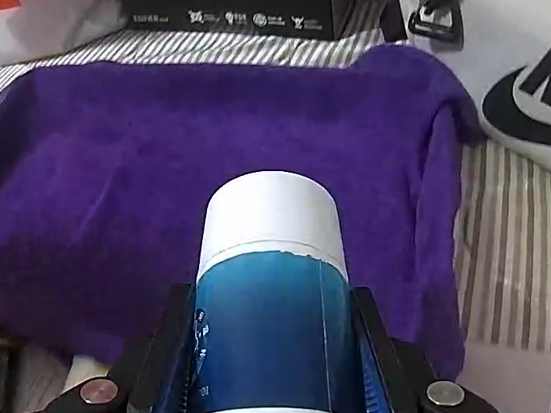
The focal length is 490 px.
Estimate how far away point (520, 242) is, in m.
0.244
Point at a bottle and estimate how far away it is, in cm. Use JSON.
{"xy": [271, 326], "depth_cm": 9.2}
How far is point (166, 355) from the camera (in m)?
0.085
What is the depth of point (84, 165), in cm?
32.9
